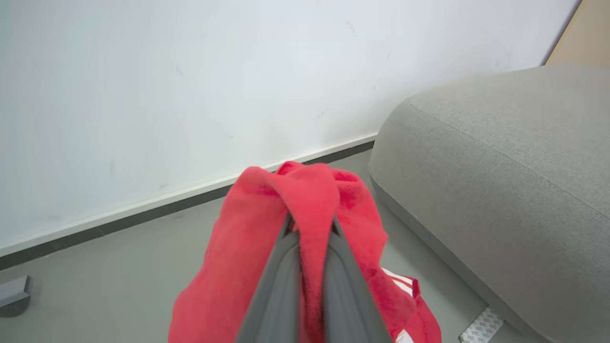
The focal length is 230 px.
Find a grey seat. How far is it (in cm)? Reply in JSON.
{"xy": [500, 181], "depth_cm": 38.4}
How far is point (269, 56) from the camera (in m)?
0.546
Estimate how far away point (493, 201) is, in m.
0.394
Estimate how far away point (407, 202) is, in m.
0.568
